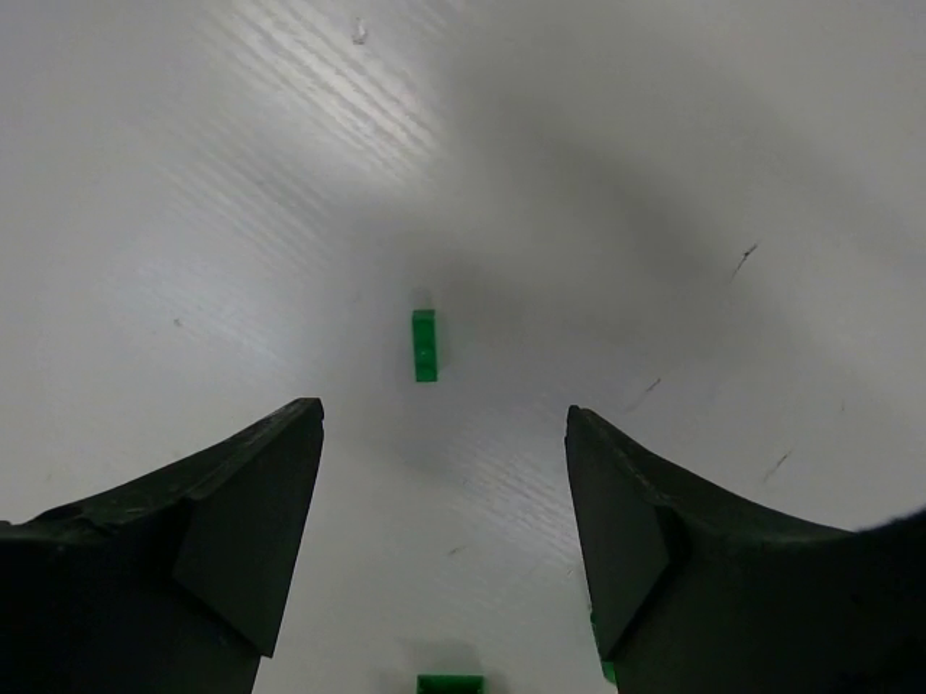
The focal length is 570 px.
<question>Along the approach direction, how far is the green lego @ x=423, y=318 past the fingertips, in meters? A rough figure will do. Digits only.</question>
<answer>0.05</answer>
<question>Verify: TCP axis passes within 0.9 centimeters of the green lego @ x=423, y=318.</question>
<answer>no</answer>
